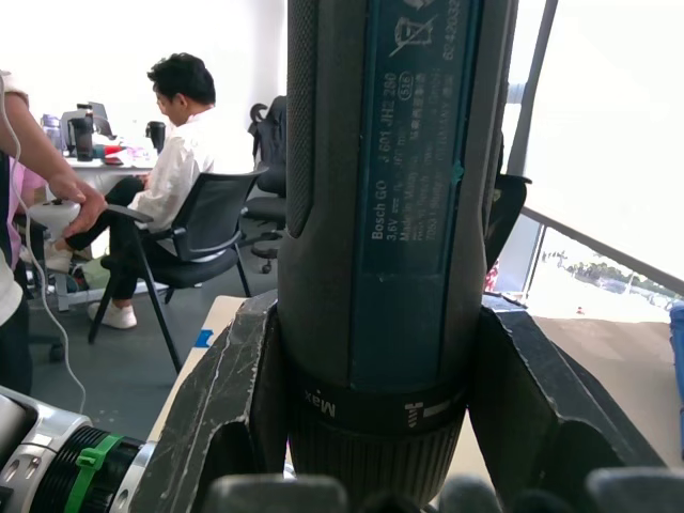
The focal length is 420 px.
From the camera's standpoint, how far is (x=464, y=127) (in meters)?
0.060

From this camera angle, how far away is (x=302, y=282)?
68mm

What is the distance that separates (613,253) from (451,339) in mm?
1123

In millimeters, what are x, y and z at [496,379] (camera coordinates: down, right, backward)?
(21, 26, -71)

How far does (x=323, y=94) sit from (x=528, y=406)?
0.054m

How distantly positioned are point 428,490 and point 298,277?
0.171ft

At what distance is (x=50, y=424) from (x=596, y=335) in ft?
2.303

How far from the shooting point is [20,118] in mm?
781

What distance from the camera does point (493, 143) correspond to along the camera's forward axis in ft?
0.206

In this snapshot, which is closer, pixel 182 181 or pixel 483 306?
pixel 483 306

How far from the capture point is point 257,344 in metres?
0.068

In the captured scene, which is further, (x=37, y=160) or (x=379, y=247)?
(x=37, y=160)

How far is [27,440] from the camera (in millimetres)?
228

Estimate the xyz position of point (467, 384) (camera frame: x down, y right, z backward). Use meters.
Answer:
(0.025, 0.023, -0.078)

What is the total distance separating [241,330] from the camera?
0.072 m

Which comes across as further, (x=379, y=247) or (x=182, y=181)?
(x=182, y=181)

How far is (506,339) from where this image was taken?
0.224 feet
